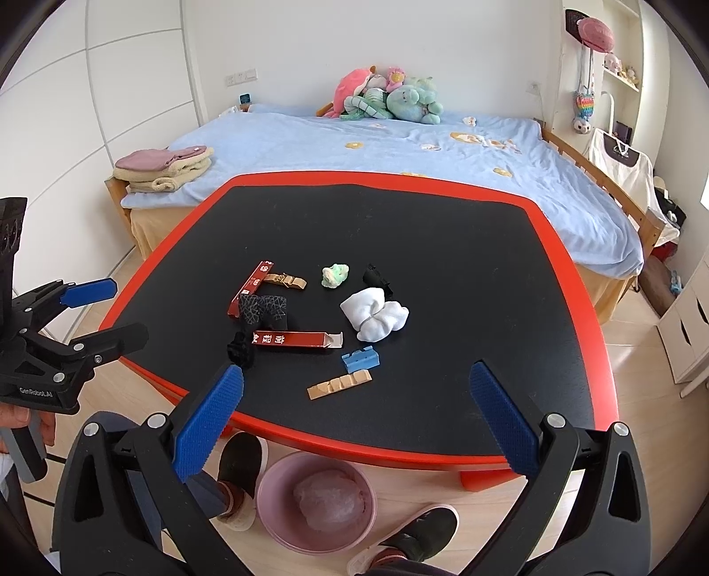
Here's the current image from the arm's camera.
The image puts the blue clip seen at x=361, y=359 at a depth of 0.247 meters.
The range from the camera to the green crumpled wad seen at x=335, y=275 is 0.322 meters.
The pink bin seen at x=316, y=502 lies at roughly 0.478 meters from the camera.
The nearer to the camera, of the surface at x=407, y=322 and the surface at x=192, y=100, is the surface at x=407, y=322.
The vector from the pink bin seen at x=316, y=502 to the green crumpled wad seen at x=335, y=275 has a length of 0.535 meters.
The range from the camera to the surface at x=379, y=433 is 0.209 meters.
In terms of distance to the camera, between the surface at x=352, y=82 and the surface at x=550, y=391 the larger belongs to the surface at x=352, y=82.
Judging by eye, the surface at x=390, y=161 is 0.769 meters from the camera.
